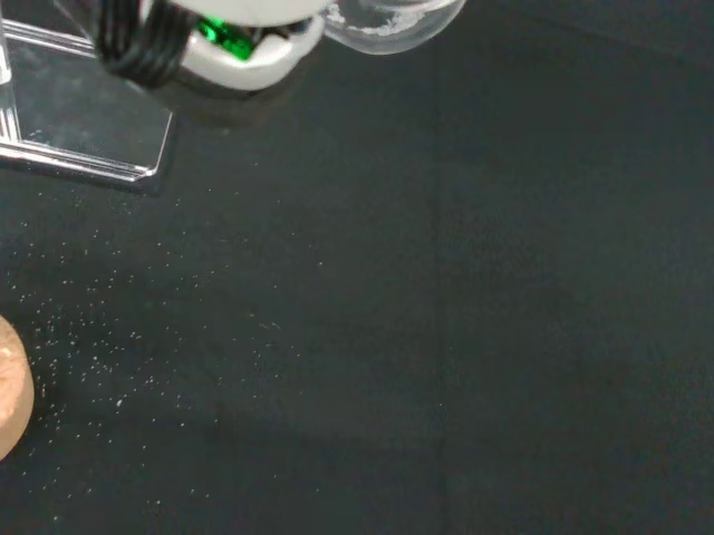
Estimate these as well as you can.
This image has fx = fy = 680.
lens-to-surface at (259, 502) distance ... 0.322 meters
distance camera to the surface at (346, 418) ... 0.356 meters
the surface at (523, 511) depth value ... 0.355 meters
